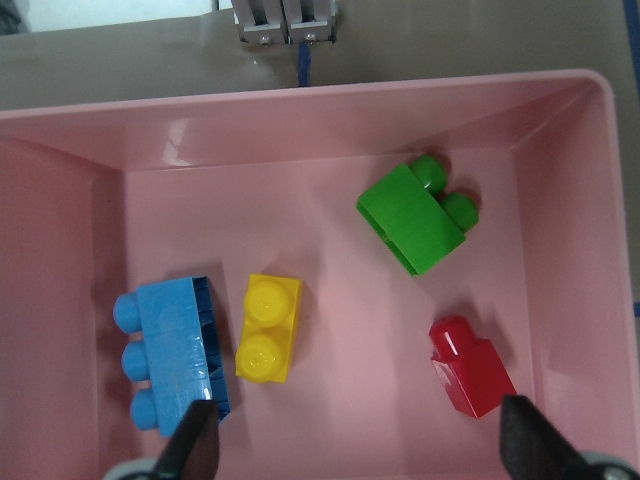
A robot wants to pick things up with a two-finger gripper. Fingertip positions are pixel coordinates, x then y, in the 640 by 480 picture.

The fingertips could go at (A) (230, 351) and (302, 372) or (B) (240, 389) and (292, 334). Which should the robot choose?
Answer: A

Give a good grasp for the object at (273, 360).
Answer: [[231, 318], [311, 332]]

